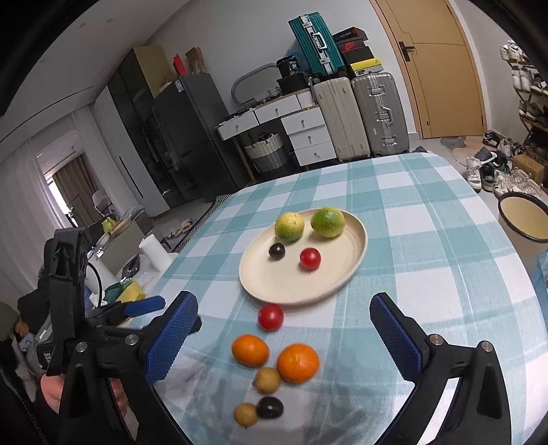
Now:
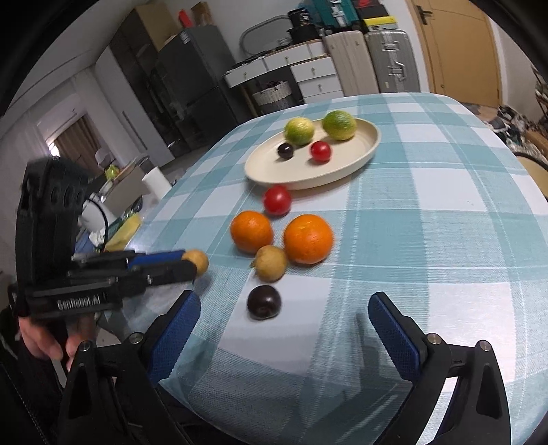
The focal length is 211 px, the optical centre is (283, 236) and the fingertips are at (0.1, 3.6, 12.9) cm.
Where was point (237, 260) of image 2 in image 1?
[238, 368]
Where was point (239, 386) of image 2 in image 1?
out of view
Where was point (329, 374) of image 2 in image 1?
out of view
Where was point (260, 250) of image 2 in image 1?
[258, 372]
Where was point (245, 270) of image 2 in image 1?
[246, 379]
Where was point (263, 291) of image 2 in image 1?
[265, 402]
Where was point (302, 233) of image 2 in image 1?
[292, 364]
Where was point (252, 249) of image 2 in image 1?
[251, 365]
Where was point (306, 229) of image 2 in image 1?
[295, 361]
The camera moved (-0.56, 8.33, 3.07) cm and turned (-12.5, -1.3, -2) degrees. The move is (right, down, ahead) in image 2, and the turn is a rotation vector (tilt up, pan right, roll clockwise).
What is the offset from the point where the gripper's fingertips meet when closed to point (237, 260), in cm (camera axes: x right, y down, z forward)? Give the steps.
Same point in image 1: (238, 368)
Lens distortion: too large to triangulate
Depth by eye ≈ 21.2 cm
Right of the camera ≈ -4.8 cm
Down from the camera ≈ 2.4 cm
From the fingertips = (right, down, depth) - fingertips = (-4.8, 2.4, 21.2) - (0.1, 3.6, 12.9) = (-4.9, -1.2, 8.3) cm
Would the fingertips close on that exact spot? no
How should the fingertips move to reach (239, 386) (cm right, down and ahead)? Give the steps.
Same point in image 1: out of view, so can't triangulate
Depth by eye ≈ 12.5 cm
Right of the camera ≈ -3.3 cm
Down from the camera ≈ 11.2 cm
From the fingertips = (right, down, depth) - fingertips = (-3.3, 11.2, 12.5) - (0.1, 3.6, 12.9) = (-3.4, 7.6, -0.4) cm
Would the fingertips close on that exact spot? no
